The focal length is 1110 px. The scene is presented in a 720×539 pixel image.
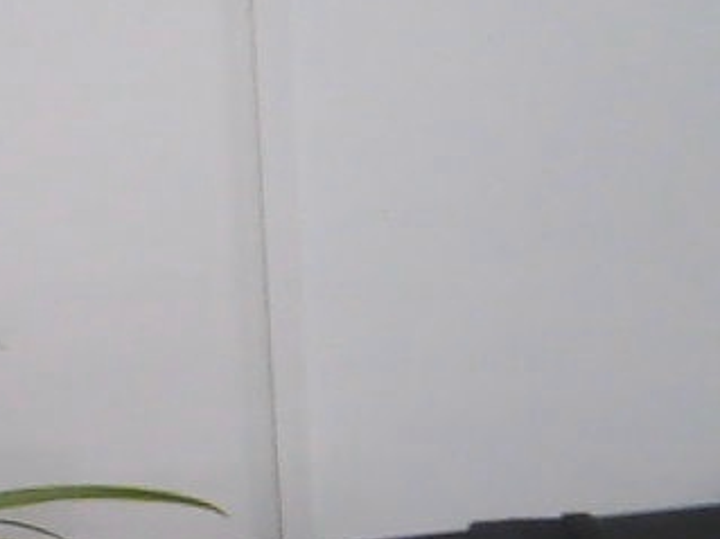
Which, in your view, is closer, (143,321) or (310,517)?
(143,321)

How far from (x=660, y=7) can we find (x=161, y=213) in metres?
0.389

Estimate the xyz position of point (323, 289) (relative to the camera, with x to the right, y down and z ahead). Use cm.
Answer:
(-2.7, 1.6, 84.5)

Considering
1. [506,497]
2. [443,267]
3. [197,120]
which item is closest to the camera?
[197,120]

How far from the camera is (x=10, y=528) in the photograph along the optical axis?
82.8cm

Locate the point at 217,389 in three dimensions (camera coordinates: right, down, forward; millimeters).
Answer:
(-108, 92, 844)

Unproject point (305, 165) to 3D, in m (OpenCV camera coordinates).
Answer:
(-0.039, -0.075, 0.819)

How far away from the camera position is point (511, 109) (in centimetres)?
84.4

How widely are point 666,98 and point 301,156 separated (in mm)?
275

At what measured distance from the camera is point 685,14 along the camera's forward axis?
857mm

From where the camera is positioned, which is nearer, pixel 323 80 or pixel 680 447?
pixel 323 80

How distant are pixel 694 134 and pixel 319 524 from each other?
0.414 m

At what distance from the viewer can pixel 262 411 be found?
857 mm

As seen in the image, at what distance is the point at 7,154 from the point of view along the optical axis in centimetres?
76.6

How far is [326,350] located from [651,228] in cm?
26.4

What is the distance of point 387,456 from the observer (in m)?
0.892

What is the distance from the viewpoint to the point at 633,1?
2.774 feet

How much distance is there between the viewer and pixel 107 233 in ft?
2.608

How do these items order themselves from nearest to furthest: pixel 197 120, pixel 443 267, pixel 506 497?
pixel 197 120 → pixel 443 267 → pixel 506 497

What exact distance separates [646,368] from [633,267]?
8.6 centimetres

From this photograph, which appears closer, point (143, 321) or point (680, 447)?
point (143, 321)

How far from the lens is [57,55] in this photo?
0.760 meters

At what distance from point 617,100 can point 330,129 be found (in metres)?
0.214
